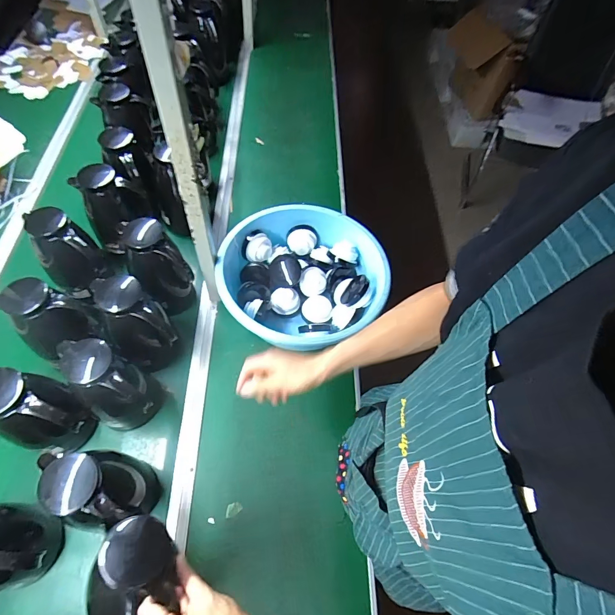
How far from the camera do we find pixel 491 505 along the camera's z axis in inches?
9.64

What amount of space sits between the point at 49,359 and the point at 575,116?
259.7 centimetres

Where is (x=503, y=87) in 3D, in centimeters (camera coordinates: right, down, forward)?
(111.6, -125.9, 226.0)

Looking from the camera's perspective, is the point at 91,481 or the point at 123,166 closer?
the point at 91,481

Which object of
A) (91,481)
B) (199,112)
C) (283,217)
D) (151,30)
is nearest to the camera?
(151,30)

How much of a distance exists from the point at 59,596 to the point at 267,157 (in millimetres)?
1273

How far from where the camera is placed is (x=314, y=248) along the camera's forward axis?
36.25 inches

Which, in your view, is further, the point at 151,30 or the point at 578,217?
the point at 151,30

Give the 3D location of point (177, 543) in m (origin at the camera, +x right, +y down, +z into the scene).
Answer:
(-0.222, 0.400, 0.556)

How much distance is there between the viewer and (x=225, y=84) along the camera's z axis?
132.1 cm

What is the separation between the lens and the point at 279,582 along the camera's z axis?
1.908 ft

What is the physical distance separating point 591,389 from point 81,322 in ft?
2.606

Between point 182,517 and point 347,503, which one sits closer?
point 347,503

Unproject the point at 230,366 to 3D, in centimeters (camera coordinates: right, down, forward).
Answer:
(-17.5, 13.5, 78.2)

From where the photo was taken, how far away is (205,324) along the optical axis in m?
0.835

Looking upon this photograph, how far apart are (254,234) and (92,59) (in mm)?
1169

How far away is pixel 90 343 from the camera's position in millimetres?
573

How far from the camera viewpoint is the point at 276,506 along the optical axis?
0.654 m

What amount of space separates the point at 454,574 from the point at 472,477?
0.290 feet

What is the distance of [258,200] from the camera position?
1296mm

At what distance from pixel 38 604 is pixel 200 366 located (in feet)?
1.643

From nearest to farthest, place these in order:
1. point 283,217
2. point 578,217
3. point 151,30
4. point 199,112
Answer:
point 578,217 → point 151,30 → point 283,217 → point 199,112

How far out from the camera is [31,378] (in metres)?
0.555
